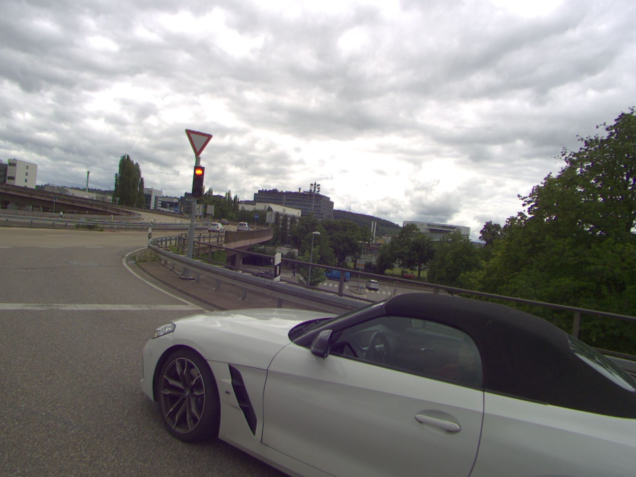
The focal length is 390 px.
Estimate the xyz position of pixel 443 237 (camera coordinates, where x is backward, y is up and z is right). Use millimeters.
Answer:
(-62145, 199, 19480)

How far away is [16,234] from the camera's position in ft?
69.8

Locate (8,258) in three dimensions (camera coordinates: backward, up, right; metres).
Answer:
(-11.43, -0.59, -9.34)

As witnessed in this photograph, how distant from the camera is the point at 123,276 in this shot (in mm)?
11122

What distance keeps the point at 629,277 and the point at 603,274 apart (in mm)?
3162

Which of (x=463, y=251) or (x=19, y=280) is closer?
(x=19, y=280)

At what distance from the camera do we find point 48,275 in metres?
9.49

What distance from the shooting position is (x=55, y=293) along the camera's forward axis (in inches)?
292

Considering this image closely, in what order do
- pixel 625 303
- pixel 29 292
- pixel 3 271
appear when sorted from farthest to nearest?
pixel 625 303, pixel 3 271, pixel 29 292

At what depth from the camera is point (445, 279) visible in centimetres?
5268

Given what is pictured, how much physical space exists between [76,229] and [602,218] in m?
34.4

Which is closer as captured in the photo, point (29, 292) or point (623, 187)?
point (29, 292)

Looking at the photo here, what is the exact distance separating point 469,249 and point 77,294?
5144 centimetres

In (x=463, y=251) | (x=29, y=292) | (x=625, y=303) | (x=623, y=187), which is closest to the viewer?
(x=29, y=292)

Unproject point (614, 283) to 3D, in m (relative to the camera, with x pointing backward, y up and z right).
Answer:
(-16.77, -1.81, 12.27)

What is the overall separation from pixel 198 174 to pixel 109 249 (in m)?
11.4

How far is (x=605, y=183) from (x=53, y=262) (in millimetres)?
19295

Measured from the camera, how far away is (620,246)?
500 inches

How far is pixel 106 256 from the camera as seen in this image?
53.7 feet

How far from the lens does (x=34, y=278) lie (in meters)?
8.84

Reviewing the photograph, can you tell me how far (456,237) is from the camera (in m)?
61.2

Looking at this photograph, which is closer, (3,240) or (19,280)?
(19,280)

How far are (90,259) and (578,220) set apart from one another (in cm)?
1789
